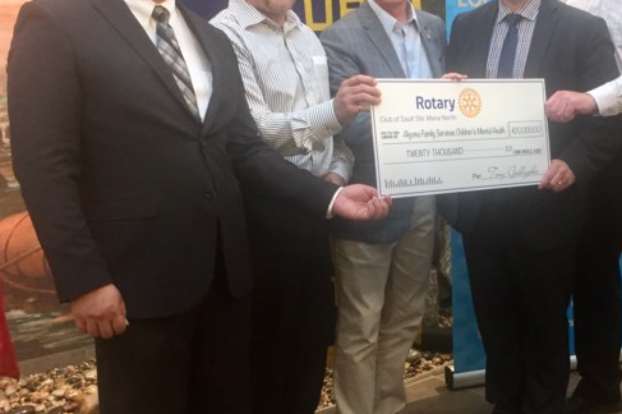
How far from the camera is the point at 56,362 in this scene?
3.99 m

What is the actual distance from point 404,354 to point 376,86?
3.26 feet

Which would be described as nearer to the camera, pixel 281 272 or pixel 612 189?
pixel 281 272

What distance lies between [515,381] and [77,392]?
1942 mm

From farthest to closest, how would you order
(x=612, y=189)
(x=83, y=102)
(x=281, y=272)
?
(x=612, y=189) > (x=281, y=272) > (x=83, y=102)

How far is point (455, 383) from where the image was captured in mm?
3824

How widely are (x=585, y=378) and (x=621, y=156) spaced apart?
94 centimetres

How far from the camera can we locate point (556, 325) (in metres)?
3.01

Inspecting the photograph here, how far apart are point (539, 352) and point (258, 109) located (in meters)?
1.31

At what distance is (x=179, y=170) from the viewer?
2.04 metres

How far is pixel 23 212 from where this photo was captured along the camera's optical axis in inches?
152

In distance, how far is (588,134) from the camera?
2885 mm

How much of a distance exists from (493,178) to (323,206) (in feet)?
2.02

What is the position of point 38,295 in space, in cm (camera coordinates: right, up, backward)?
(-119, -39, -391)

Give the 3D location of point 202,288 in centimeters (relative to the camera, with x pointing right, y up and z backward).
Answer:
(-26, -19, -208)

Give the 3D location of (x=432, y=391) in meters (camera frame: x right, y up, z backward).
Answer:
(0.54, -0.82, -3.85)

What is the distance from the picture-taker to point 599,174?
307 centimetres

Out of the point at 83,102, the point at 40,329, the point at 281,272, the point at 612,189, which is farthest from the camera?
the point at 40,329

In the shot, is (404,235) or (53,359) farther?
(53,359)

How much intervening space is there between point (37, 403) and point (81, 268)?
2.17 metres

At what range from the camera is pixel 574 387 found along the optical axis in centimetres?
370

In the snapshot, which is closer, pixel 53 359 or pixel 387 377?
pixel 387 377

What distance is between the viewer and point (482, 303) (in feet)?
10.1
